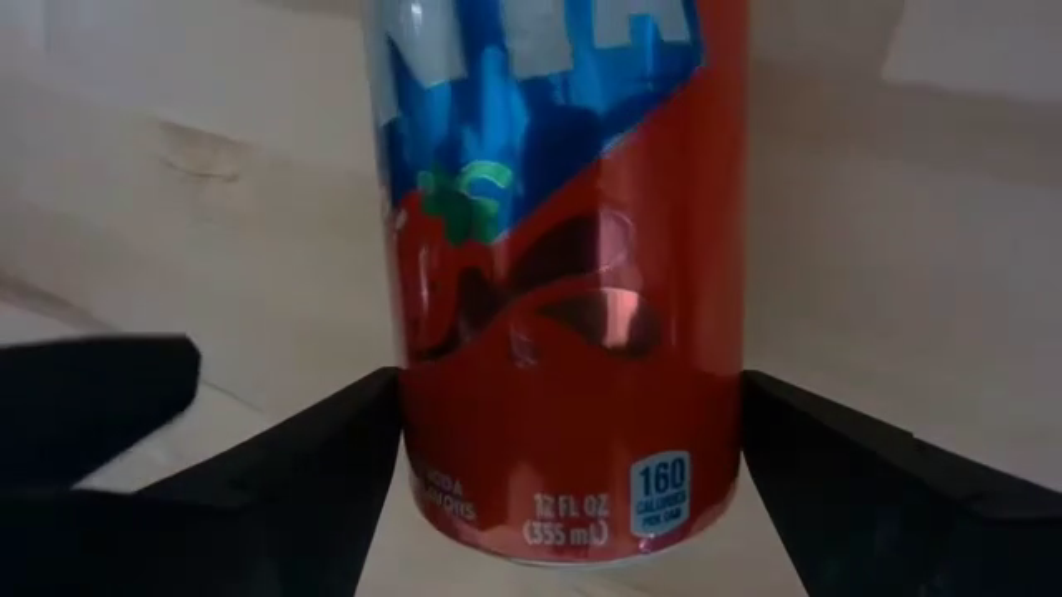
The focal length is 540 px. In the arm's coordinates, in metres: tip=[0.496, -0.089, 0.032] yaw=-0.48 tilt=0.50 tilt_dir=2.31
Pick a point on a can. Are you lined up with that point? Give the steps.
Can: pixel (558, 105)
Where the gripper would land: (584, 398)
Gap right in the image ≈ 0.008 m, after correcting for the viewing angle (in raw pixels, the point is left of the landing spot)
Gap up in the image ≈ 0.052 m
Image right, in the arm's axes = (cos(yaw), sin(yaw)) = (cos(-0.48), sin(-0.48)) = (0.887, -0.462)
Image up, in the arm's axes = (-sin(yaw), cos(yaw)) = (0.462, 0.887)
Move = gap right × image right + gap up × image up = 0.008 × (0.887, -0.462) + 0.052 × (0.462, 0.887) = (0.031, 0.042) m
New position = tip + move = (0.496, -0.089) + (0.031, 0.042) = (0.527, -0.047) m
Length of the move = √(0.031² + 0.042²) = 0.052 m
Lined up (within 0.02 m)? 0.052 ≥ 0.02, so no
